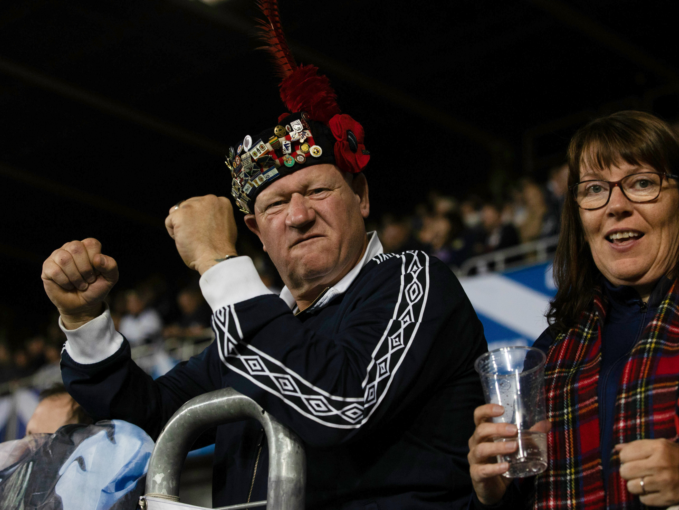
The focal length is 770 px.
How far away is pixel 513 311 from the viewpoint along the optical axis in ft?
18.7

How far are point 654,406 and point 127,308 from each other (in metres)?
9.42

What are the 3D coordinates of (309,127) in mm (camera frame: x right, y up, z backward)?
(-72, 308, -1865)

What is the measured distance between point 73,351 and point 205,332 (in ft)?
21.3

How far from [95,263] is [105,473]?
47 cm

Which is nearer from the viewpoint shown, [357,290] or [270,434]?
[270,434]

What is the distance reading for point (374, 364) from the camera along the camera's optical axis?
135 cm

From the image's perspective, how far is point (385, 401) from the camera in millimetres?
1337

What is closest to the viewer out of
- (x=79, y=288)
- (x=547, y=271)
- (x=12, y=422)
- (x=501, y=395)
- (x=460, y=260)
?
(x=501, y=395)

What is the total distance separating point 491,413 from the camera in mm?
1191

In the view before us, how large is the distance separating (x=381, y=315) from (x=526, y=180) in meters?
6.09

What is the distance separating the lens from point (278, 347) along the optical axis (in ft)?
4.28

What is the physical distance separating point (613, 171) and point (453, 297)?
39cm

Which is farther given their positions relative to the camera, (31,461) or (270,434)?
(31,461)

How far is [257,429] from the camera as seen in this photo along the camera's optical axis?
157 cm

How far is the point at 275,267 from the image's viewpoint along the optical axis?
190 cm

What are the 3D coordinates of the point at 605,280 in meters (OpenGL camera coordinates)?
(0.54, -0.05, -1.58)

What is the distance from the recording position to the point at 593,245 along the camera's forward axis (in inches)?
60.4

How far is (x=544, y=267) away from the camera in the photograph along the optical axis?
5517mm

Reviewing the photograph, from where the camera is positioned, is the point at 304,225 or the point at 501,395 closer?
the point at 501,395

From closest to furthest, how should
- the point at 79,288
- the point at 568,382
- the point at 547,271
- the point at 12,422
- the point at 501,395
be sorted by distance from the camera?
the point at 501,395, the point at 568,382, the point at 79,288, the point at 547,271, the point at 12,422

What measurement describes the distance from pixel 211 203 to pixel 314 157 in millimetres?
340

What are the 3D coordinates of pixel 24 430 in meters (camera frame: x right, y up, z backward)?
(-3.45, -1.91, -8.36)
